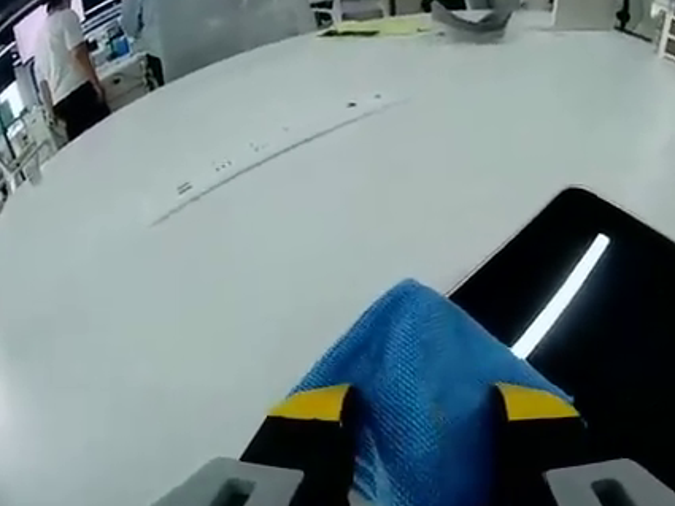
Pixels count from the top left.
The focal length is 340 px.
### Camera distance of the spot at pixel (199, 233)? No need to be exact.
around 24 cm

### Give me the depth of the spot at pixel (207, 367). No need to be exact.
around 16 cm

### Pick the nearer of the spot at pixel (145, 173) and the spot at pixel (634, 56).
the spot at pixel (145, 173)

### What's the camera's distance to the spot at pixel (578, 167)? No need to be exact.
around 22 cm

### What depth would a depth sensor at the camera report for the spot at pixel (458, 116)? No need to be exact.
around 30 cm

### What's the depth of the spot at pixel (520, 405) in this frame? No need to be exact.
around 8 cm

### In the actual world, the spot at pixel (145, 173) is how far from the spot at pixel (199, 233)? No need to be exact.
around 17 cm

